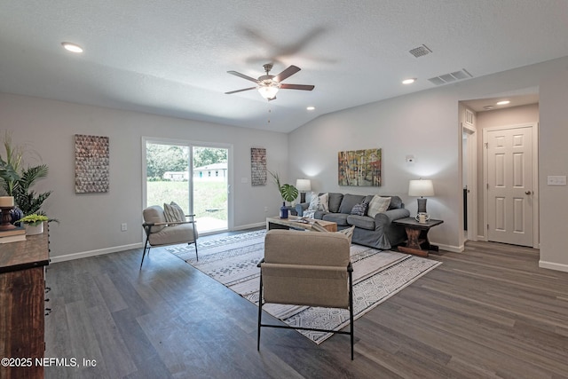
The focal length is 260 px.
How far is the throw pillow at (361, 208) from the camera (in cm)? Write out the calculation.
Edge pixels: (351, 209), (368, 209)
Actual size ≈ 31.6 cm
Size in the image = 368 − 351 = 17 px
Distance = focal length × actual size / size in the image = 260 × 31.6 / 17 = 483.3 cm
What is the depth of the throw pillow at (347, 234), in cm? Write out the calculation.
Edge pixels: (351, 225), (351, 244)
Actual size ≈ 16.7 cm
Size in the image = 244 − 225 = 19 px
Distance = focal length × actual size / size in the image = 260 × 16.7 / 19 = 228.5 cm
